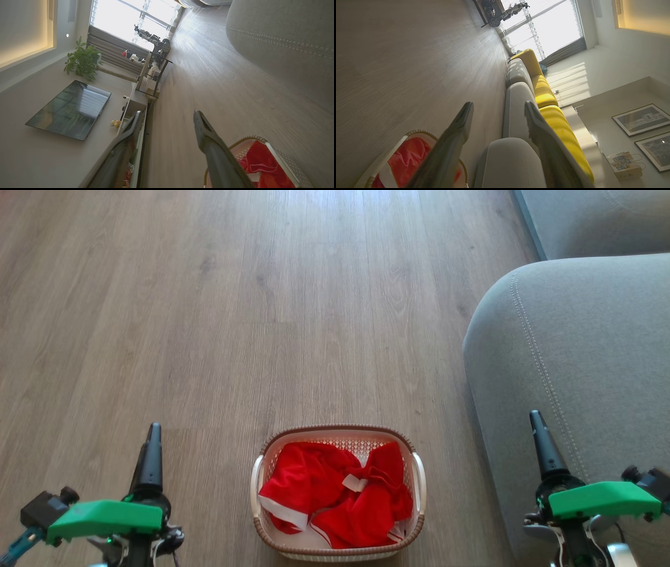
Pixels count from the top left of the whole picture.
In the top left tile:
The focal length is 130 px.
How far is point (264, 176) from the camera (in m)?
0.338
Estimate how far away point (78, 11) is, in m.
3.269
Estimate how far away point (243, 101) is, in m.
0.619
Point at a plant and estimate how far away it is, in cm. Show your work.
Pixel: (82, 61)
Edges: (68, 53), (97, 64)
Apparent size = sqrt((97 - 68)^2 + (64 - 53)^2) = 31 px
Actual size ≈ 71.8 cm
Depth = focal length * actual size / apparent size = 130 * 71.8 / 31 = 301.1 cm
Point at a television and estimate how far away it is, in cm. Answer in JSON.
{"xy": [69, 109], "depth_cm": 210.5}
